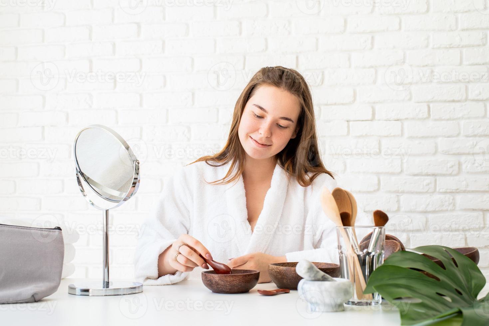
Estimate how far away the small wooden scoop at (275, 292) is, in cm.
88.8
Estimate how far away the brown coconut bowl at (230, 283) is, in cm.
89.9
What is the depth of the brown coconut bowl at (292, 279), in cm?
93.3
